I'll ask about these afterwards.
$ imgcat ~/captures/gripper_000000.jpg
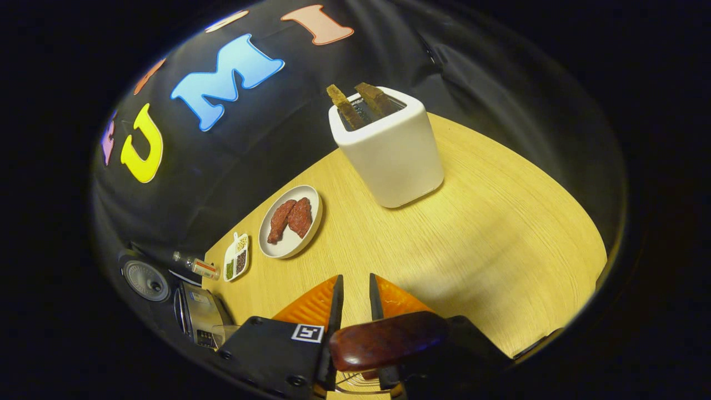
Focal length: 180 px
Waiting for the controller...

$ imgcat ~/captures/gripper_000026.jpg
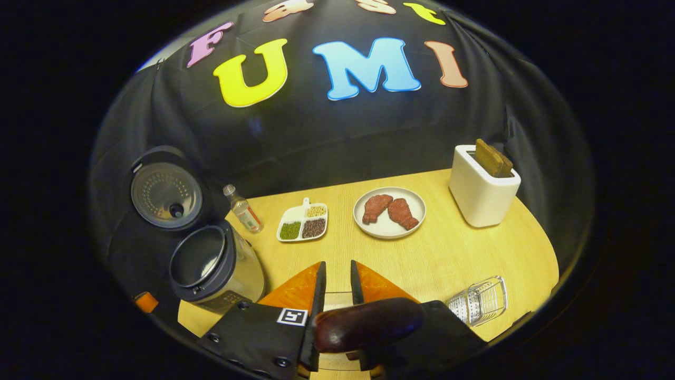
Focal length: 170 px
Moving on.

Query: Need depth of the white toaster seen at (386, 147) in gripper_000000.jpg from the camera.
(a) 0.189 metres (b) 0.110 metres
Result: a
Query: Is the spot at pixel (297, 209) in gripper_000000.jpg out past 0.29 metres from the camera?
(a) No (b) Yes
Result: b
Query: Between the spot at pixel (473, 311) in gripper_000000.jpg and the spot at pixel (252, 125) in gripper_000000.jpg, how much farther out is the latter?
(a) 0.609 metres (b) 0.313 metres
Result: b
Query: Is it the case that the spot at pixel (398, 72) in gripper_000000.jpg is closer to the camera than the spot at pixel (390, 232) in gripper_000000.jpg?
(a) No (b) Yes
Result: a
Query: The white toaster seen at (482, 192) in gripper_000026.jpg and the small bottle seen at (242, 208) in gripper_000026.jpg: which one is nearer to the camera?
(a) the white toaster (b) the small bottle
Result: a
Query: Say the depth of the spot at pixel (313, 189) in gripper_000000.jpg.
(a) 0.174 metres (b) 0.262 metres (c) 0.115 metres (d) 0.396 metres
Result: d
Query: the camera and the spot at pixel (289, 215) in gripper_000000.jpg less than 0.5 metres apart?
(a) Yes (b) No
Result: a
